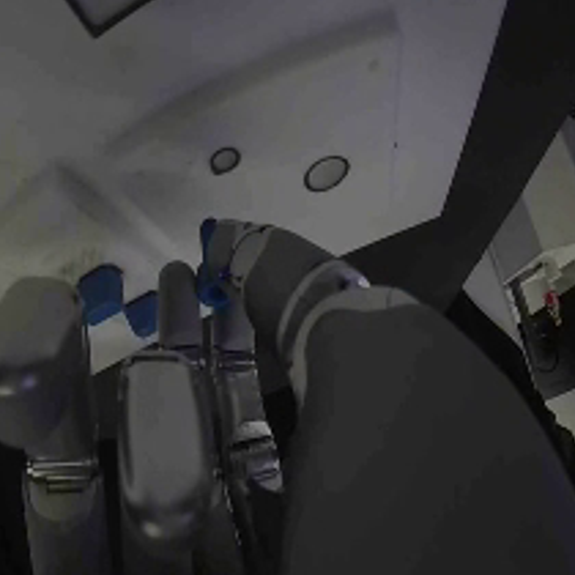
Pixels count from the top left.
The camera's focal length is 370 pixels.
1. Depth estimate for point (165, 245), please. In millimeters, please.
178
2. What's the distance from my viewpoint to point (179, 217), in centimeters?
16.5
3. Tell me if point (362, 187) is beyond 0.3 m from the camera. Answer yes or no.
no
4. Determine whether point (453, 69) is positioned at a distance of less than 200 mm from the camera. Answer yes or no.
yes
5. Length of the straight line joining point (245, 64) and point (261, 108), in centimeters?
1.7
